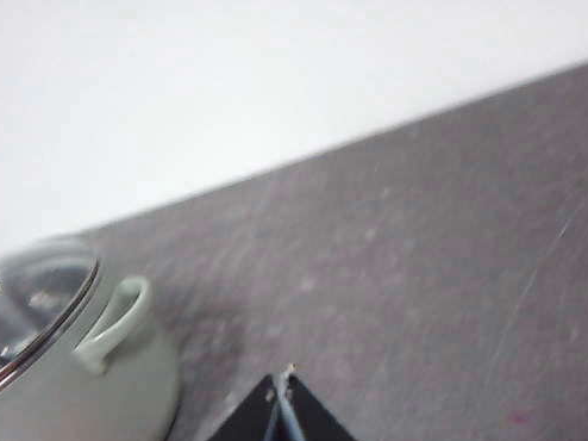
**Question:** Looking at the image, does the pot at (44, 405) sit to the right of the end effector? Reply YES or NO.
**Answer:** NO

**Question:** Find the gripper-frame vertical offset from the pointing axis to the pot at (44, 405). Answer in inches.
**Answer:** down: 4.3 inches

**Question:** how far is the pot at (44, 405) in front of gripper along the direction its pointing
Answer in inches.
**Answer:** ~6.0 inches

